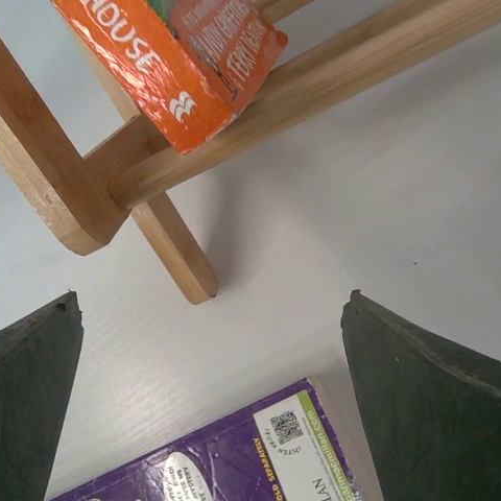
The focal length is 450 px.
If I'm looking through this camera, how far away is the orange book at (187, 51)?
Answer: 13.0 cm
Is it a move to the right to line the TCP up with the purple book at (264, 456)? True or false?
Answer: true
distance camera the purple book at (264, 456)
Answer: 20.3 cm
